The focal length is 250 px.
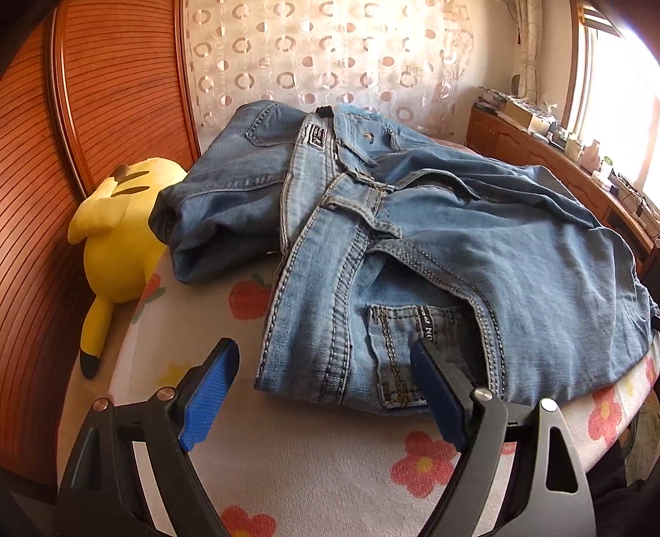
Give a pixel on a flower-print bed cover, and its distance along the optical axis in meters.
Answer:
(330,463), 0.093 meters

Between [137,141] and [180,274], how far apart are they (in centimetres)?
77.5

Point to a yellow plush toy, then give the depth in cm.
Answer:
[111,244], 30.4 cm

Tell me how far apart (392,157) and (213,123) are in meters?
1.983

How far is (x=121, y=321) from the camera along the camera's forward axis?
357 mm

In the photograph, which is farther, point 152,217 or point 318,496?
point 152,217

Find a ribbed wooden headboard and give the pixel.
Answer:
(41, 207)

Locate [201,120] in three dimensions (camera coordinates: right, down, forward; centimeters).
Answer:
(-96.7, -126.1, 158.6)

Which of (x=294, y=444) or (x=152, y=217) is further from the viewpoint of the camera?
(x=152, y=217)

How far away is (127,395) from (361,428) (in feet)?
0.425

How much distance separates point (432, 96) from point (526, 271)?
205.7 centimetres

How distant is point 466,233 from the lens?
16.4 cm

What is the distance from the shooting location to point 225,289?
0.157 meters

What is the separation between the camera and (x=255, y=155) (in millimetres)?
190

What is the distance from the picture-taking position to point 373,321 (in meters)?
0.133

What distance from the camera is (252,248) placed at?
158mm

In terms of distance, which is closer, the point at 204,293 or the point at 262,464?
the point at 262,464

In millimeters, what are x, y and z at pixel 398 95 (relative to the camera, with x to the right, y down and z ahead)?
(572, -1396, 1514)

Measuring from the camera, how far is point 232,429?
10.2 centimetres

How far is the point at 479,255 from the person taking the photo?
0.150 m
